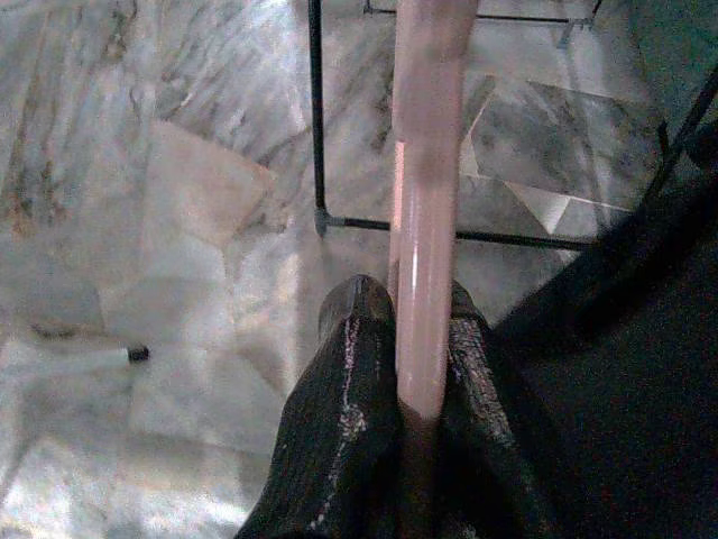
Query: Is the spot at pixel column 215, row 259 more than 2000 millimetres from where the picture was taken? Answer yes or no.
Result: No
Query: If you measured straight from the spot at pixel column 359, row 101 to the spot at pixel column 85, row 200 with a ruler, what would you get? No need to be exact. Spell it out.
Result: Six hundred fifteen millimetres
Query: How far back from the lens is the spot at pixel column 426, row 314? No need to be exact. Spell it out.
Result: Sixty millimetres
Query: camera to the spot at pixel column 208, row 304 distance pls
No need to be exact. Spell it out.
Result: Eight hundred thirty-four millimetres
